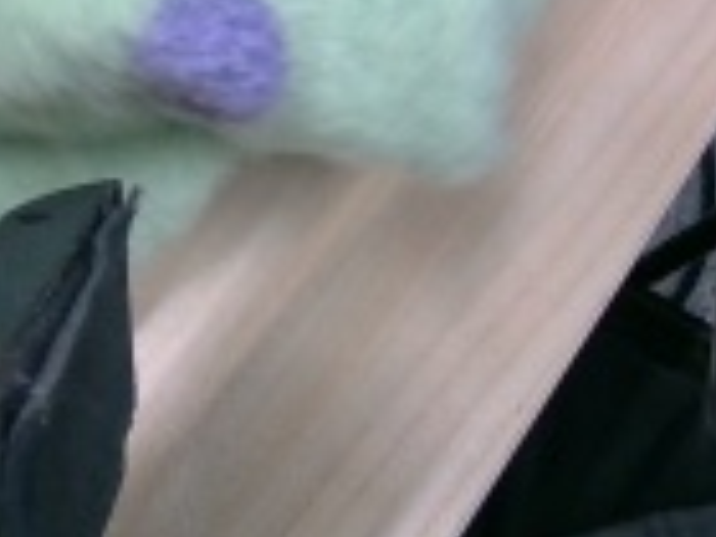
What's the range from the camera to the spot at (x=703, y=519)?
Options: 0.118 metres | 0.238 metres
Answer:
0.238 metres
Tell me whether the spot at (x=365, y=529) is closer to the camera than the spot at (x=84, y=89).
Options: No | Yes
Answer:
No
Camera distance of the spot at (x=432, y=263)?
Options: 0.039 metres | 0.076 metres | 0.149 metres
Answer:
0.149 metres
Check which of the spot at (x=616, y=89) and the spot at (x=7, y=503) is farther from the camera.
Options: the spot at (x=616, y=89) | the spot at (x=7, y=503)
Answer:
the spot at (x=616, y=89)
Estimate, in the real 3D scene, the distance from the spot at (x=432, y=263) to the spot at (x=84, y=89).
Options: 0.021 metres | 0.035 metres | 0.059 metres | 0.012 metres
Answer:
0.059 metres
What's the depth to the spot at (x=99, y=334)?
Options: 0.394 metres | 0.850 metres | 0.182 metres | 0.084 metres
Answer:
0.084 metres
Find the real distance, not the image one, between the spot at (x=365, y=529) and the spot at (x=7, y=503).
Options: 0.228 metres | 0.129 metres | 0.073 metres
Answer:
0.073 metres
